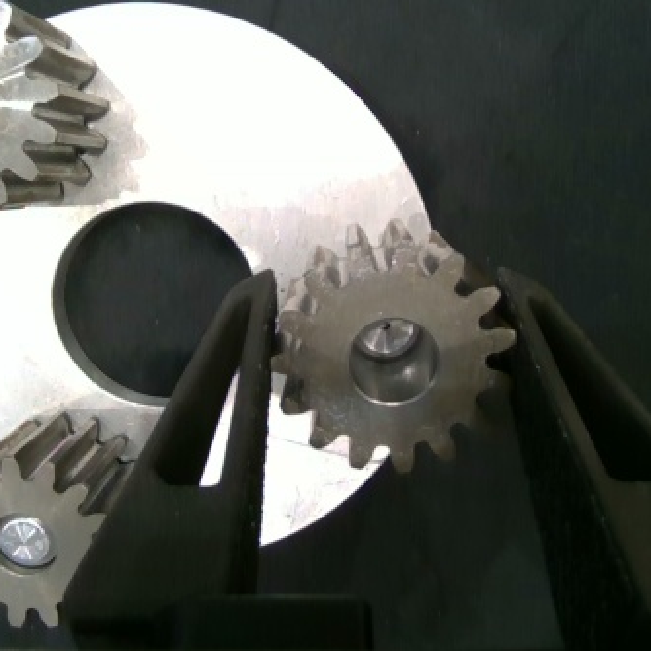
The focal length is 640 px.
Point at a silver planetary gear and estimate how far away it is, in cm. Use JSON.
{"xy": [386, 342], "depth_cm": 12.2}
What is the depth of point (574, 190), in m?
0.152
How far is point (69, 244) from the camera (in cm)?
15.2
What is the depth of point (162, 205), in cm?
15.4
